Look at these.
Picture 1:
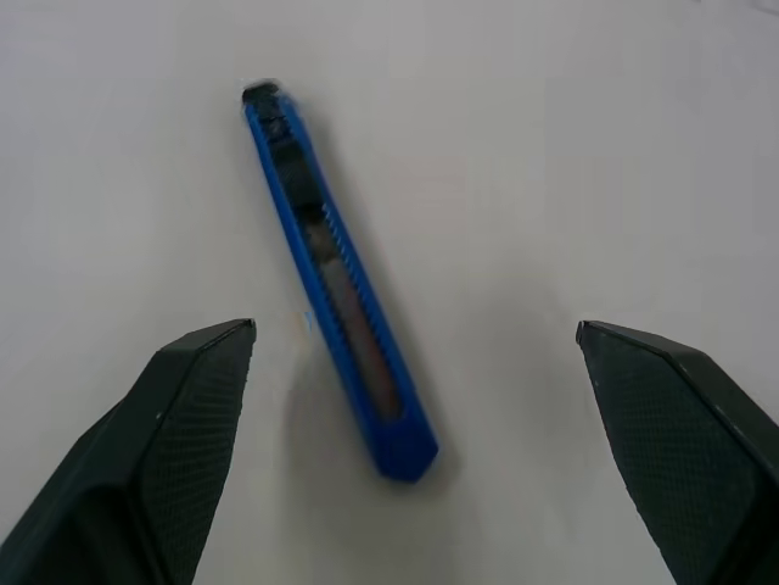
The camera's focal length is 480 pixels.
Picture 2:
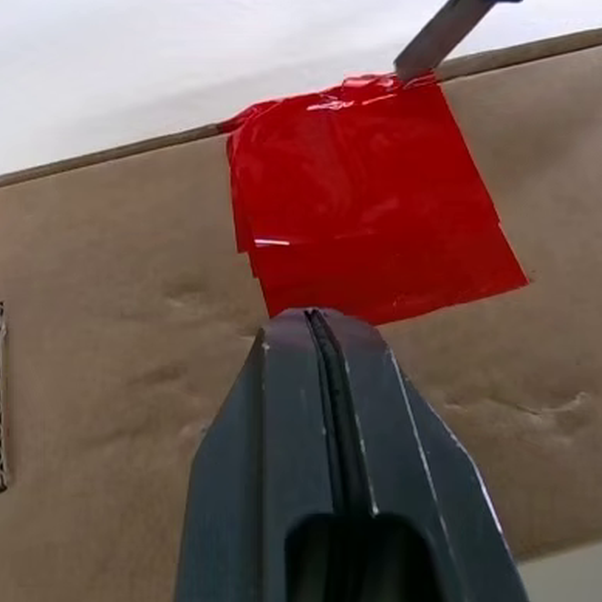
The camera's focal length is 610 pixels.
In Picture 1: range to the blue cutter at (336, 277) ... 126mm
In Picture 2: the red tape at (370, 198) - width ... 52mm
